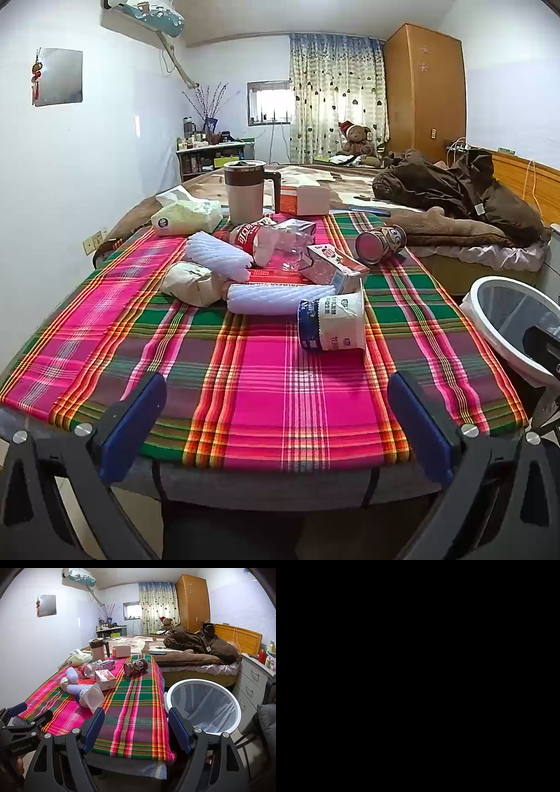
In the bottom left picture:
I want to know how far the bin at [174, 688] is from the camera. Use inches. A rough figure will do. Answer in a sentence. The bin at [174, 688] is at a depth of 12 in.
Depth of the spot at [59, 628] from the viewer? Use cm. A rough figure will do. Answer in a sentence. The camera is separated from the spot at [59, 628] by 119 cm.
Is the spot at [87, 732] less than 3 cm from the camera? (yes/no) no
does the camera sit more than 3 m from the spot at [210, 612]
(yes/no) no
